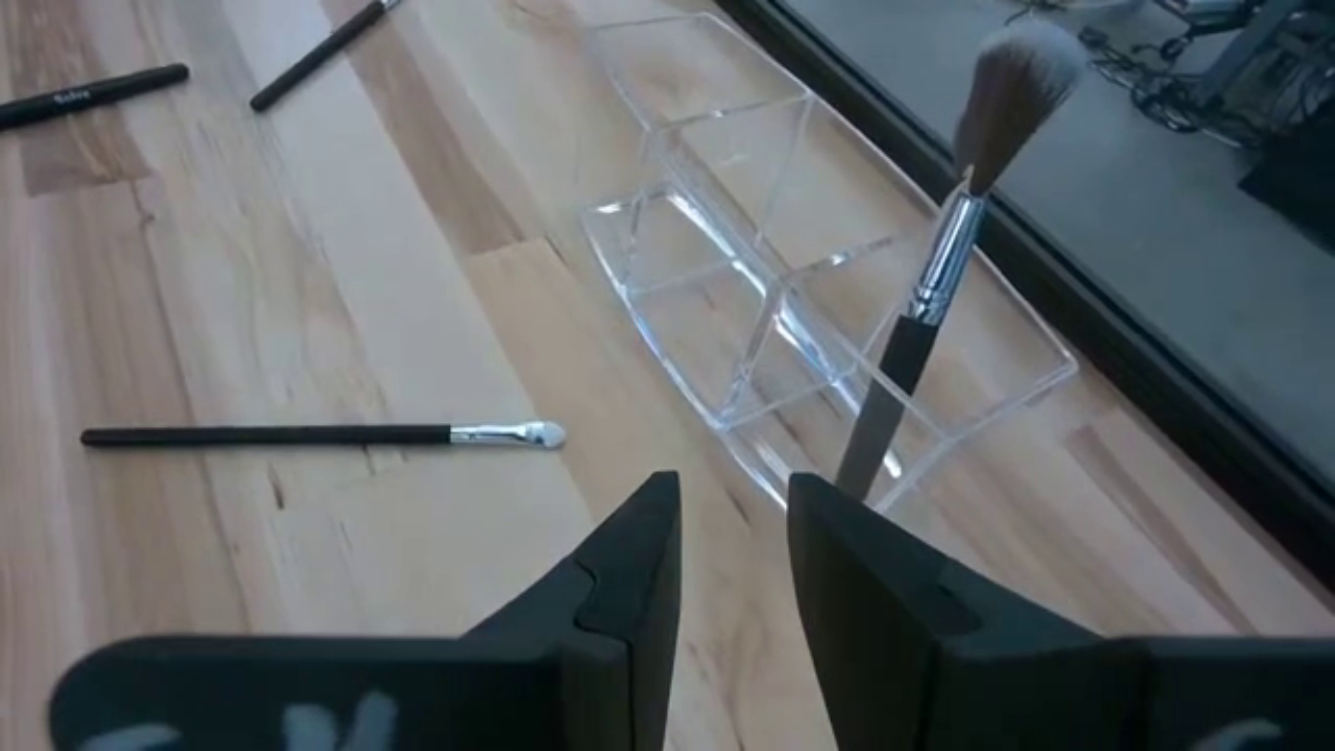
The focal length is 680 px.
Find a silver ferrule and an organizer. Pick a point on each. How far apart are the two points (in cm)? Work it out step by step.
Silver ferrule: pixel (966, 207), depth ≈ 16.1 cm
Organizer: pixel (758, 232), depth ≈ 30.4 cm
Difference across the image ≈ 4.0 cm
Depth difference = 30.4 - 16.1 = 14.3 cm
Total distance = √(difference across the image² + depth difference²) = √(4.0² + 14.3²) = 14.8 cm
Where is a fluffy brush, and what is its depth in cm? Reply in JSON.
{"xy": [1031, 59], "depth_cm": 15.4}
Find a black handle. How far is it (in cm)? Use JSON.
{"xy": [38, 107], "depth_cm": 26.7}
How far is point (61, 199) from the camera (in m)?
0.249
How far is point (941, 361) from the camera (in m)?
0.278
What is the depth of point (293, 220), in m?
0.262
